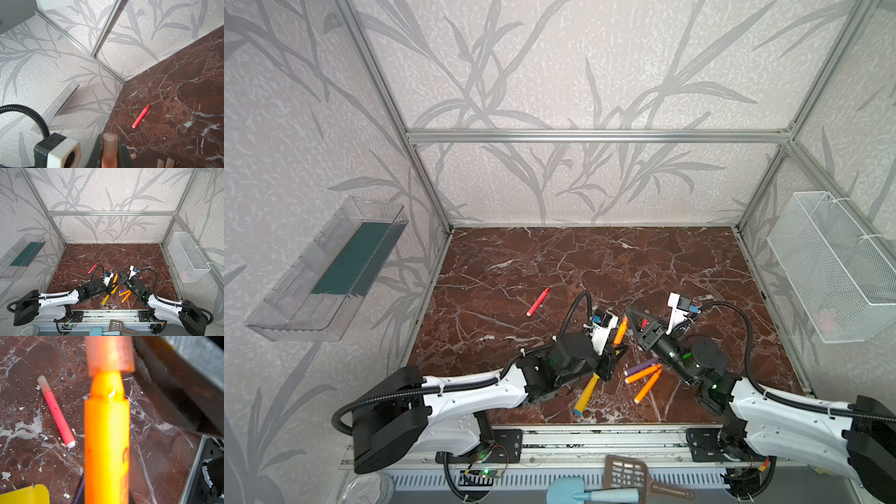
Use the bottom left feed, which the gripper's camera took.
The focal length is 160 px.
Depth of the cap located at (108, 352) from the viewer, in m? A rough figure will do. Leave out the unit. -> 0.05
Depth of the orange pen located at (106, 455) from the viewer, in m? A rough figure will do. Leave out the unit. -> 0.05
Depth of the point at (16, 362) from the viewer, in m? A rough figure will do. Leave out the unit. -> 0.29
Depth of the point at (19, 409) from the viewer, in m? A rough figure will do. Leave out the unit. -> 0.26
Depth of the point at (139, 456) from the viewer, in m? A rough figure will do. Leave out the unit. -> 0.32
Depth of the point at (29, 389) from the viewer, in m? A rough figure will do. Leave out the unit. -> 0.28
